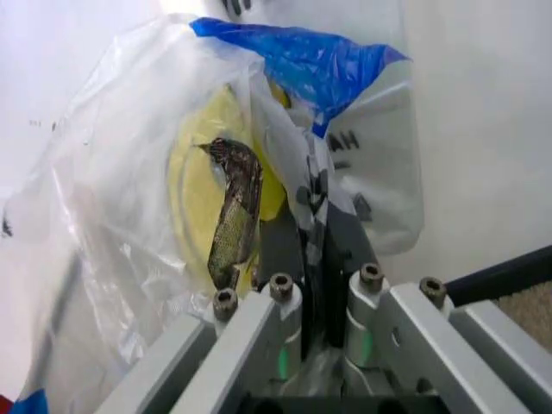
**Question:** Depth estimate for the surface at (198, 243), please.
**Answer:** 4.9 inches

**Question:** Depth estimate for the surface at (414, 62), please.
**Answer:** 11.0 inches

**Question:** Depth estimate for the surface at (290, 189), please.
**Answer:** 4.6 inches

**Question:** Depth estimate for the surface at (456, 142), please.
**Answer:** 12.4 inches

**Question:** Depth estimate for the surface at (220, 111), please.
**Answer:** 4.9 inches

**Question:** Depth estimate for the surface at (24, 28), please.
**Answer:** 11.0 inches

